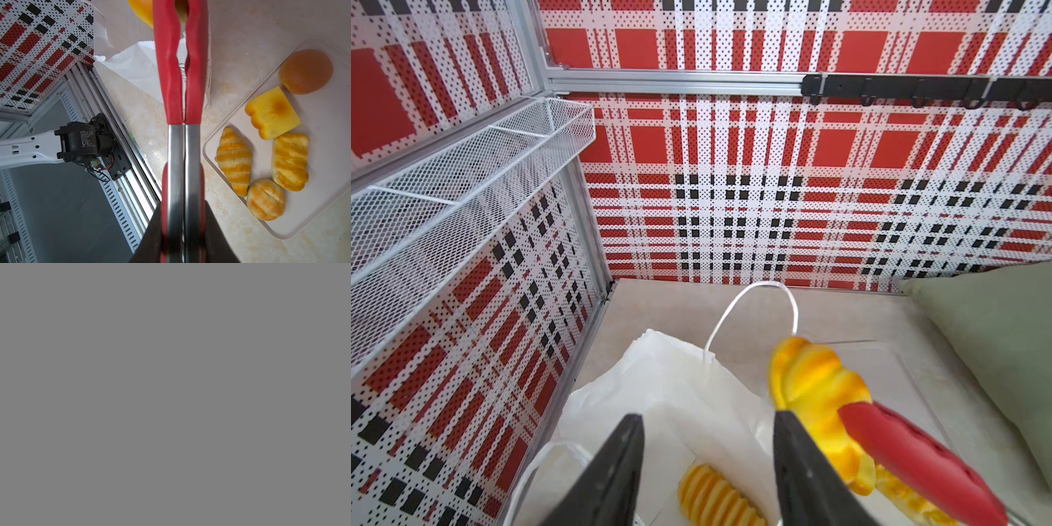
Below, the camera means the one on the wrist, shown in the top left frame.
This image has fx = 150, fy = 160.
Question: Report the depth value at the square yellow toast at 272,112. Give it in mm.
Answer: 305mm

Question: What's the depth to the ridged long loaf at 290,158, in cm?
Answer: 30cm

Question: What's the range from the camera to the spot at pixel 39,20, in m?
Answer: 0.40m

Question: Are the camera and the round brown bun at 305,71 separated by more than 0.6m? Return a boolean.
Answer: false

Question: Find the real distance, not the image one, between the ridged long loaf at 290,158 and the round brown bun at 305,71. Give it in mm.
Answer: 172mm

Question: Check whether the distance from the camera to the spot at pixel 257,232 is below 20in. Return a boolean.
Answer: true

